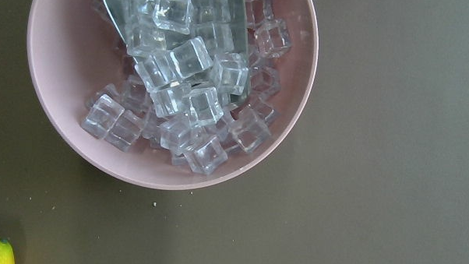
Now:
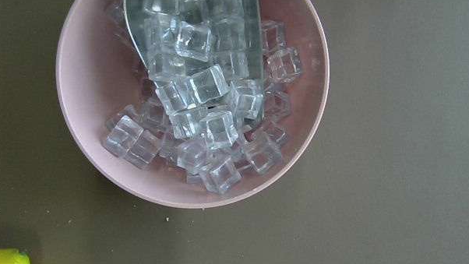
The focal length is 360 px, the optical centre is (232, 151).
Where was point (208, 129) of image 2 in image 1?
[191, 107]
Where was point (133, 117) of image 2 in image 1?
[114, 97]
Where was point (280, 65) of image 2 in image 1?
[267, 38]
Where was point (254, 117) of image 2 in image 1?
[240, 93]
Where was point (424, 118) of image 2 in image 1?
[419, 94]
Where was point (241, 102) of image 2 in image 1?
[225, 76]
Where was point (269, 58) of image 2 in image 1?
[256, 31]
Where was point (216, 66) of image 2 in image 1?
[198, 38]
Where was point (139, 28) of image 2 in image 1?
[115, 0]
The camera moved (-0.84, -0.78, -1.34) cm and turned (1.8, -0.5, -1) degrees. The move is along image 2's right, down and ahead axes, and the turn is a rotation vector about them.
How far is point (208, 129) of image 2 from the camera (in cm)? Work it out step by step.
Match in image 1: (191, 107)
Lens distortion: small
Corrected for the turn = (191, 107) rotated by (-1.8, 0.5, 1) degrees = (195, 118)
Disparity in x = 195 - 208 = -13 px
Pixels from centre = 195 - 232 = -37 px
Depth = (focal length * move right - pixels from centre * move ahead) / disparity = (360 * (-0.84) - (-37) * (-1.34)) / (-13) = (-302.4 - 49.58) / (-13) = -351.98 / (-13) = 27.1 cm
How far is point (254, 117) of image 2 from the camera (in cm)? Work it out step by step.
Match in image 1: (240, 93)
Lens distortion: small
Corrected for the turn = (240, 93) rotated by (-1.8, 0.5, 1) degrees = (244, 105)
Disparity in y = 105 - 117 = -12 px
Pixels from centre = 105 - 151 = -46 px
Depth = (focal length * move down - pixels from centre * move ahead) / disparity = (360 * (-0.78) - (-46) * (-1.34)) / (-12) = (-280.8 - 61.64) / (-12) = -342.44 / (-12) = 28.5 cm
